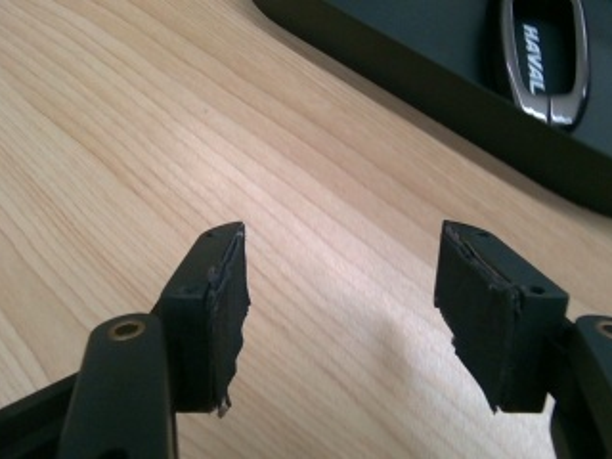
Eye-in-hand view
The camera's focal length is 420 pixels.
- depth from camera for the key fob at 546,60
- About 176 mm.
- Order point 557,111 and point 213,87 by distance to the camera: which is closest?
- Point 557,111.
- Quick one: point 299,438 or point 345,35, which is farther out from the camera?
- Point 345,35.
- Work out whether point 444,169 or point 393,322 is the more distant one.
- Point 444,169.
